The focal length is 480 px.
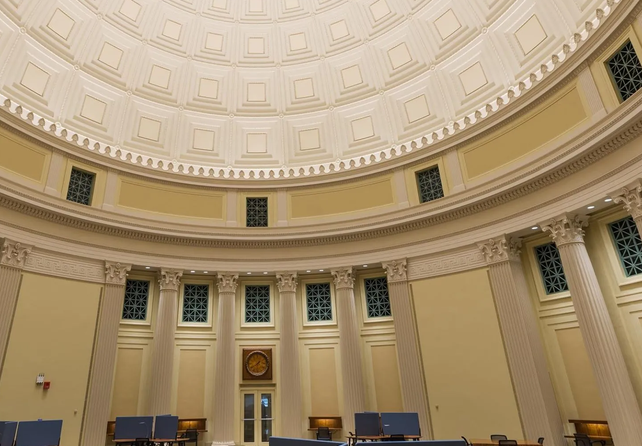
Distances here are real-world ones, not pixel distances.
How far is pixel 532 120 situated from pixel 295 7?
12124 millimetres

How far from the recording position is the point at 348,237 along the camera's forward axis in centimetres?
2047

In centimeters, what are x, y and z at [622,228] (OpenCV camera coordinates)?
(900, 8, 1584)

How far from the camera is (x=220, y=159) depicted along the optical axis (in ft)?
73.5

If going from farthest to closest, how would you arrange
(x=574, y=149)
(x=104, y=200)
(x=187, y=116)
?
(x=187, y=116) > (x=104, y=200) > (x=574, y=149)

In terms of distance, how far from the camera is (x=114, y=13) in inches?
765

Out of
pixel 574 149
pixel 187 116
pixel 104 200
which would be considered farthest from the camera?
pixel 187 116

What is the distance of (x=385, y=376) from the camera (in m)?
19.6

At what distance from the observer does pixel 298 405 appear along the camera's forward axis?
1900 cm

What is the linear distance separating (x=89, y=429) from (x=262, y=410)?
683 cm

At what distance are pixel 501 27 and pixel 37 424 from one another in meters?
20.6

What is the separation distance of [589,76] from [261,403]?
16.6m

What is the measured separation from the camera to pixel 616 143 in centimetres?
1439

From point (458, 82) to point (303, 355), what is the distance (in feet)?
42.9

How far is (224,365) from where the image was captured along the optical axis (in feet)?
62.5

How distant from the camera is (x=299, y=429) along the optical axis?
61.1 feet

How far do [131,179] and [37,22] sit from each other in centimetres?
717

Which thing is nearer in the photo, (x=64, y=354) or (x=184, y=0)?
(x=64, y=354)

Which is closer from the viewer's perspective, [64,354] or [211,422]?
[64,354]

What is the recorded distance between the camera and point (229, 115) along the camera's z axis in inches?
892

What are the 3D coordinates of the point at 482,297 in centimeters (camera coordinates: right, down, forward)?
(536, 247, 1740)

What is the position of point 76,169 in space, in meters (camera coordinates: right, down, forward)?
(-9.82, -2.15, 17.93)

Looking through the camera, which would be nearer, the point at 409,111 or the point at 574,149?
the point at 574,149
